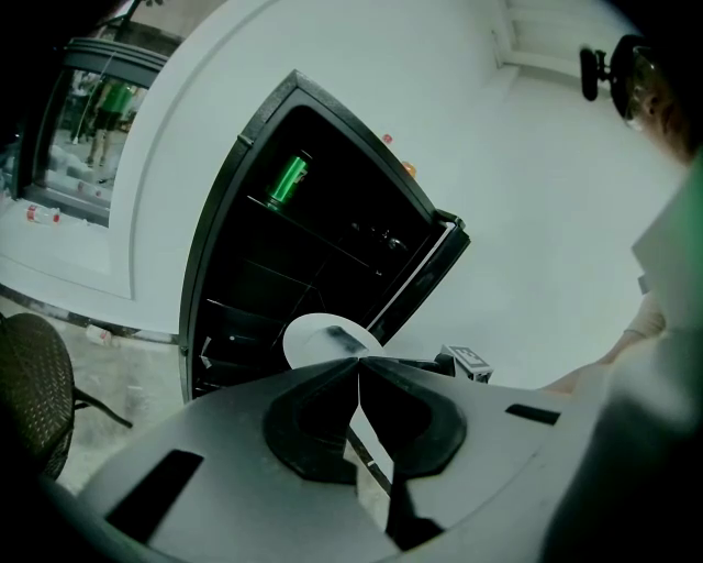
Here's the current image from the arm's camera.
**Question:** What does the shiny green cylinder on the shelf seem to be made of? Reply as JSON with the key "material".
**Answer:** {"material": "metal"}

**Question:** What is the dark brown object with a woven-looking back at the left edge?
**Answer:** A chair

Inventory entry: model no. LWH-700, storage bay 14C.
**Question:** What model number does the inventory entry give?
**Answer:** LWH-700

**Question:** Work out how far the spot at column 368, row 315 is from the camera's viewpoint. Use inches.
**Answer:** approx. 14.0 inches

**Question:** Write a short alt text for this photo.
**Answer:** A wrist-camera view of a gripper in front of an open black cabinet in a white-walled room, with a person at the right.

